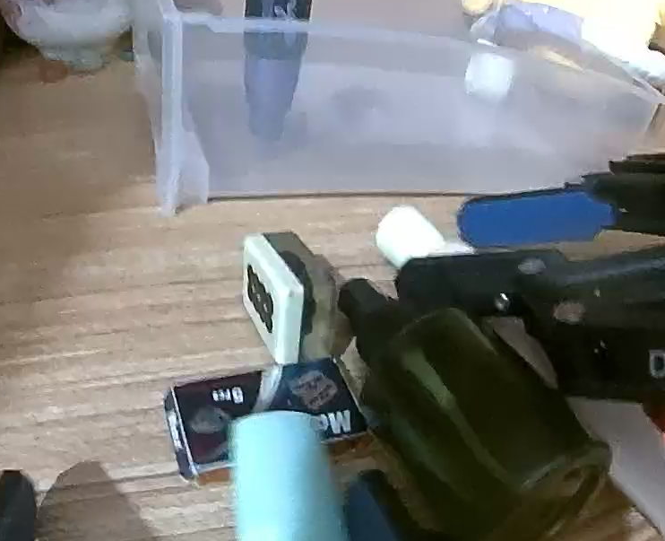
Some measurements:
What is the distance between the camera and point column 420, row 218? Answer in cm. Somewhere near 18.9 cm.
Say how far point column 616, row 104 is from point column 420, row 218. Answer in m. My estimate is 0.144 m.
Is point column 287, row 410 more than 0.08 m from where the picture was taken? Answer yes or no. Yes.
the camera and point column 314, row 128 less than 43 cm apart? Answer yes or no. Yes.
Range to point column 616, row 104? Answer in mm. 243 mm from the camera.
